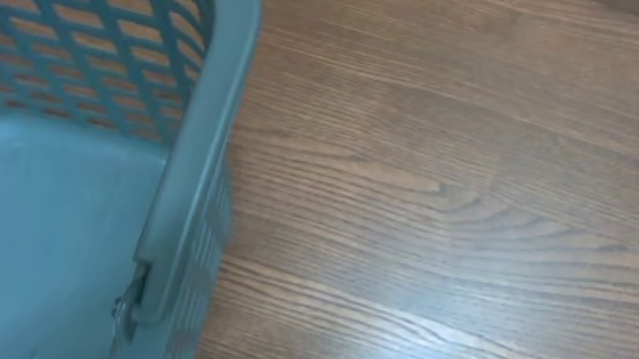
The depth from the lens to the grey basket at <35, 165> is 445 mm.
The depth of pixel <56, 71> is 369 mm.
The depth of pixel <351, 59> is 512 mm.
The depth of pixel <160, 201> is 176 mm.
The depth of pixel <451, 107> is 498 mm.
